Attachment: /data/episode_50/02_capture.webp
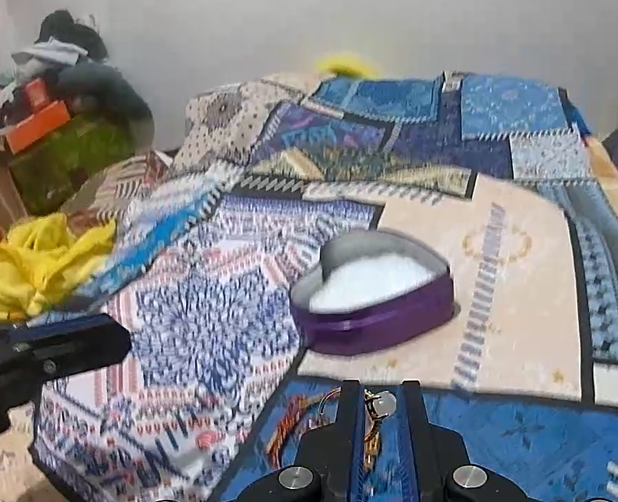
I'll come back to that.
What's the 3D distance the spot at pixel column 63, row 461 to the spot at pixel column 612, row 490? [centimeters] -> 28.2 centimetres
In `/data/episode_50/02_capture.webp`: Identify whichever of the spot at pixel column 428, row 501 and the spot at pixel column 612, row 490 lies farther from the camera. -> the spot at pixel column 612, row 490
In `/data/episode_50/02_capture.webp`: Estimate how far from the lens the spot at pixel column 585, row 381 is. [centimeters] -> 17.7 centimetres
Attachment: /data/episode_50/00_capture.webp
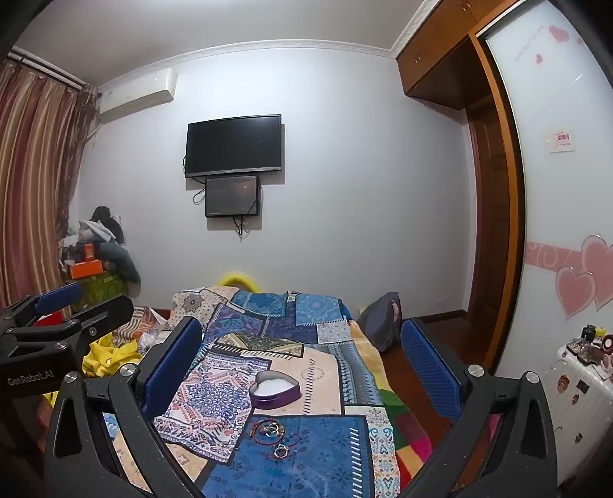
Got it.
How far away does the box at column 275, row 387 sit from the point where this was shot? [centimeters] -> 43.0 centimetres
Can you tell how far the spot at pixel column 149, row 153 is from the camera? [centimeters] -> 155.0 centimetres
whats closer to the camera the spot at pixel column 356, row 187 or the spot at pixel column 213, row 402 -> the spot at pixel column 213, row 402
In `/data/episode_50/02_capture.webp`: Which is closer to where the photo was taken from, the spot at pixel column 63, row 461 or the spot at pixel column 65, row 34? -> the spot at pixel column 63, row 461
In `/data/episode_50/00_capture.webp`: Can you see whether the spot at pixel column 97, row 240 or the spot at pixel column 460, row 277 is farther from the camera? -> the spot at pixel column 460, row 277
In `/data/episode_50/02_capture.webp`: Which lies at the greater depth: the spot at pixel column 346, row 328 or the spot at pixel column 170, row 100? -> the spot at pixel column 170, row 100
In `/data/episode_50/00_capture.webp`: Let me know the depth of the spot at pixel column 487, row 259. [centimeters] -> 154.1 centimetres
